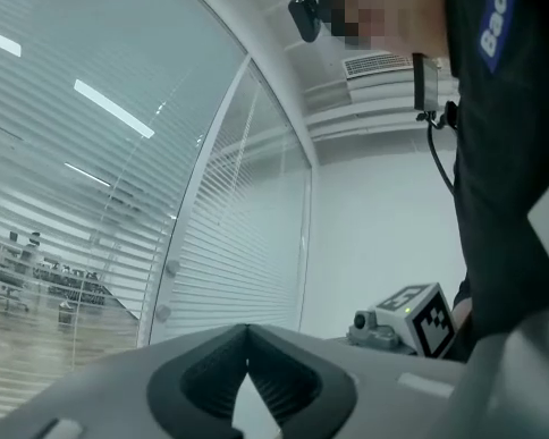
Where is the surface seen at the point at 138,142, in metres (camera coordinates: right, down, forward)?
(-0.275, -0.173, 0.283)

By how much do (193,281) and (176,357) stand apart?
347mm

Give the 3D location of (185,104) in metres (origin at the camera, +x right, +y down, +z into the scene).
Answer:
(-0.227, -0.318, 0.387)

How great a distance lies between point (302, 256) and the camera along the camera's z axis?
947 millimetres

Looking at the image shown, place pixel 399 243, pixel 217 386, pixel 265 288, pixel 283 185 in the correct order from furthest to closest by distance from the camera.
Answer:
pixel 399 243, pixel 283 185, pixel 265 288, pixel 217 386

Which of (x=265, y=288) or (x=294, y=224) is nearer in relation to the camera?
(x=265, y=288)

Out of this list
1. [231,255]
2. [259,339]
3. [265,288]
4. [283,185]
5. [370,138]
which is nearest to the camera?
[259,339]

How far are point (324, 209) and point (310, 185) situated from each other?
0.767 feet

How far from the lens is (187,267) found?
0.346m

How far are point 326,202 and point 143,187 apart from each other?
4.005 ft

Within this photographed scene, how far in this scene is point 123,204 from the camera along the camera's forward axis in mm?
250

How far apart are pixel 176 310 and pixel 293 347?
349mm

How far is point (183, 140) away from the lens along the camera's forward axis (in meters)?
0.376

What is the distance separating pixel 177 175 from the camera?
0.357 m

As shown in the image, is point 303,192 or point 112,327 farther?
point 303,192

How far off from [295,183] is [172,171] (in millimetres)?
714

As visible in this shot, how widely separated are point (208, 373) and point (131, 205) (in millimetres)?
337

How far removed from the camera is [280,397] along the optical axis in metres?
0.061

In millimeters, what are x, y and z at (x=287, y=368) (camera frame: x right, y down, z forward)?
(8, 68, 62)

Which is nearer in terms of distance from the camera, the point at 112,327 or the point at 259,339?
the point at 259,339

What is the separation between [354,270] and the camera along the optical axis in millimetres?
1017

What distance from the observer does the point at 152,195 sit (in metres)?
0.302

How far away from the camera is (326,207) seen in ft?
4.251
